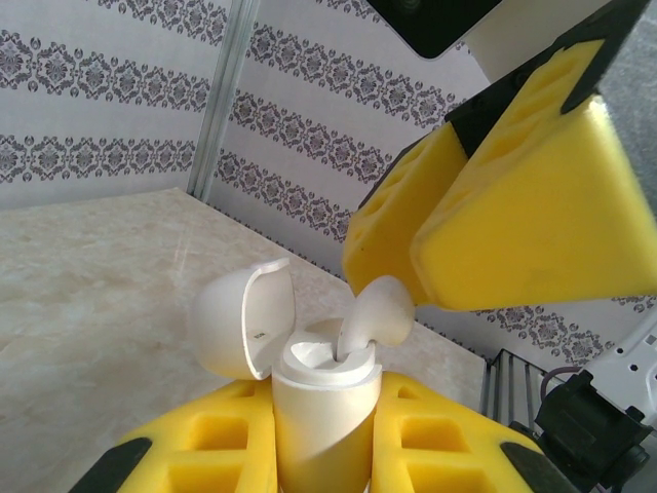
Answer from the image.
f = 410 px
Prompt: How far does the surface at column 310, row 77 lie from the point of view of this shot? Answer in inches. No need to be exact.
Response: I'd estimate 31 in.

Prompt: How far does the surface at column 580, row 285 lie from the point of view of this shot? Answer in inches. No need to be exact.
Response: I'd estimate 3 in.

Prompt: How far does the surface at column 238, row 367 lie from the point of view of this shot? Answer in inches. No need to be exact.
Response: I'd estimate 3 in.

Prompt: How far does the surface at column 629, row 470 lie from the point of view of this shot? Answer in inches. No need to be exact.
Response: I'd estimate 14 in.

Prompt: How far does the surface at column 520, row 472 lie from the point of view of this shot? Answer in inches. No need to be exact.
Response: I'd estimate 2 in.

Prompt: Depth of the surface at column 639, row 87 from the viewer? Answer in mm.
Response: Looks like 66 mm.

